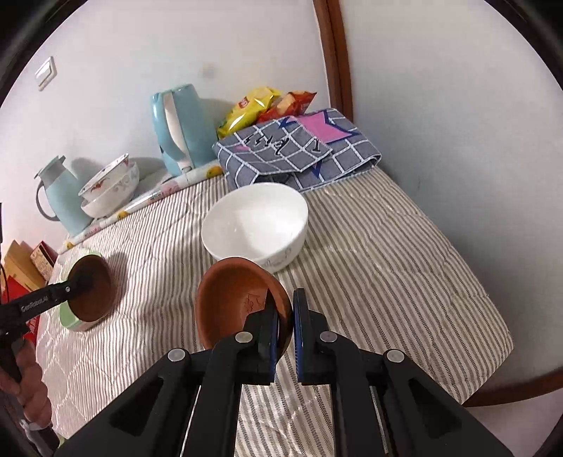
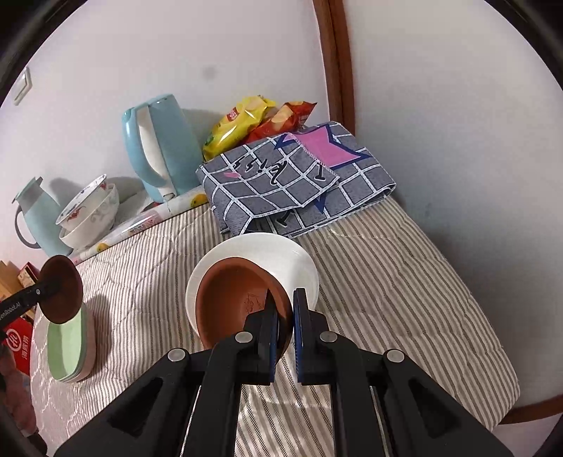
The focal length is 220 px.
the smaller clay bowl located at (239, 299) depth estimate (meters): 0.13
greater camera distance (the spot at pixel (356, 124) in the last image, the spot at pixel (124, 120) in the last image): spot at pixel (356, 124) in the last image
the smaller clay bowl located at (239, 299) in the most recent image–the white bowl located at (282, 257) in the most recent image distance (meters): 0.09
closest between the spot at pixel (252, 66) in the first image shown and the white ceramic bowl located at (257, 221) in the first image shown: white ceramic bowl located at (257, 221) in the first image shown
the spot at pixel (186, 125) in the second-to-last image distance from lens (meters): 0.38
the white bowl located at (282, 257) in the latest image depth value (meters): 0.21
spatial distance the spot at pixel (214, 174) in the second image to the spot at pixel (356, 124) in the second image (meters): 0.42
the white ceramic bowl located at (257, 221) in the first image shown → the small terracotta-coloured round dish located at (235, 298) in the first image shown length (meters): 0.16
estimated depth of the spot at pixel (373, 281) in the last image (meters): 0.23
